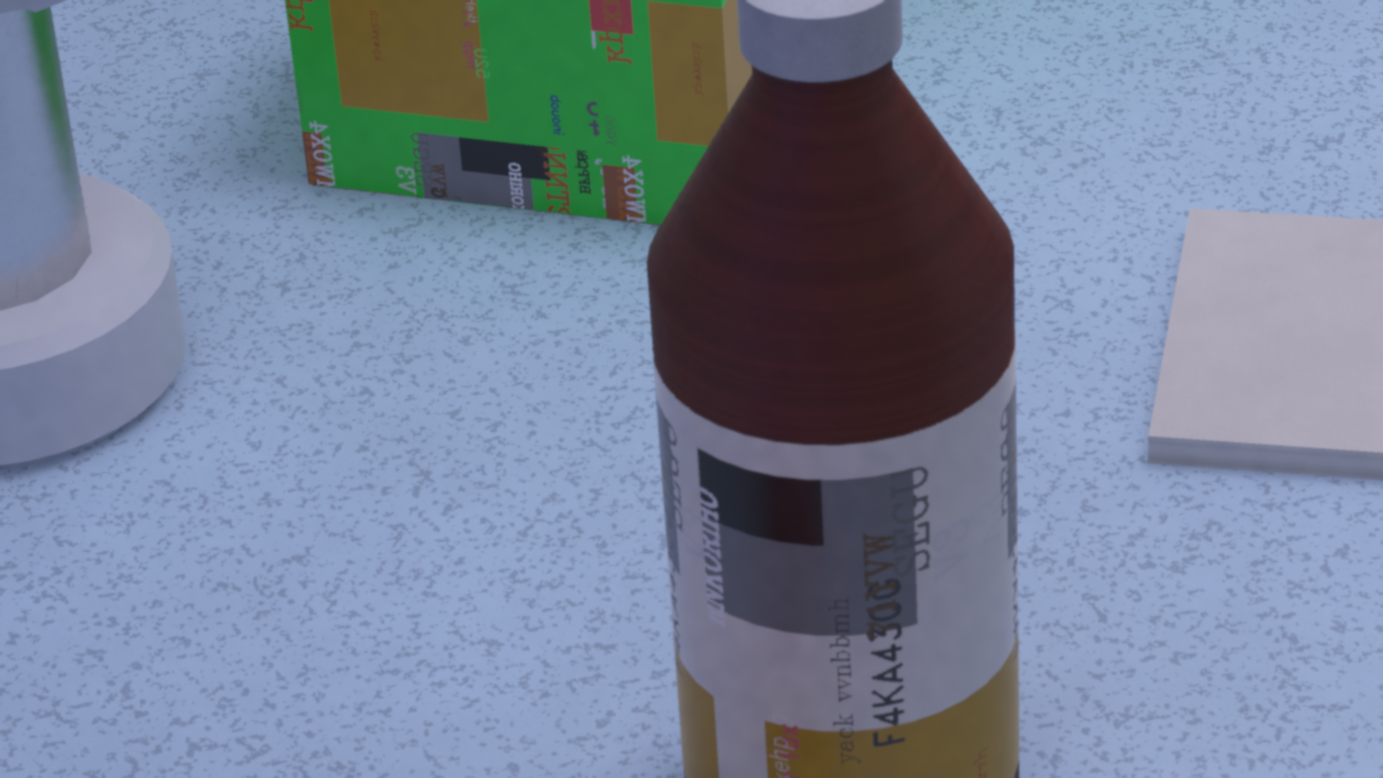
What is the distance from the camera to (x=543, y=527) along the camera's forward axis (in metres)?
0.91

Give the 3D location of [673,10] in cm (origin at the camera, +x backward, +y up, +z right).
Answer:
(-97.1, 9.4, -0.5)

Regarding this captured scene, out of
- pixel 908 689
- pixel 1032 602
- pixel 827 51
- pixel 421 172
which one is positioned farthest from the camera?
pixel 421 172

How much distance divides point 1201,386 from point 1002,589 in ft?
0.57

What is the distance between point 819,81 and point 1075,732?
193 mm

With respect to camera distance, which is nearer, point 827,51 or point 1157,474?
point 827,51

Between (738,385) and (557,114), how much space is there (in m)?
0.29

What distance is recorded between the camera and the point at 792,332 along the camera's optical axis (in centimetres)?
71.3

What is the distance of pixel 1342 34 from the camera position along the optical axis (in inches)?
42.21

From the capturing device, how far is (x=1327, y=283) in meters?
0.96

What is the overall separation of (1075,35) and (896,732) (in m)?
0.36

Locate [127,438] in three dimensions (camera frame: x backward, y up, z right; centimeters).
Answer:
(-94.4, -1.2, -13.6)

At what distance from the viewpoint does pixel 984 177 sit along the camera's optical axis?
1021 mm

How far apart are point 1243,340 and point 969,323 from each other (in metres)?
0.23

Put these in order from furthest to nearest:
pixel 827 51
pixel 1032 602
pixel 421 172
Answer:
1. pixel 421 172
2. pixel 1032 602
3. pixel 827 51

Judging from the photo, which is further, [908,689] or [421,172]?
[421,172]

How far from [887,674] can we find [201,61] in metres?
0.41

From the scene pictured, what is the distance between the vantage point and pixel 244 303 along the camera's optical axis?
0.99m

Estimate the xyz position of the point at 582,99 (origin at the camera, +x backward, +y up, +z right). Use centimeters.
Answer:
(-99.4, 7.4, -2.8)

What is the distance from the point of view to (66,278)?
93.8 centimetres

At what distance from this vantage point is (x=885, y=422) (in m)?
0.72

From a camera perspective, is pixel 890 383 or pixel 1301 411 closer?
pixel 890 383

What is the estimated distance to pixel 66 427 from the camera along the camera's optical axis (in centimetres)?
93.2
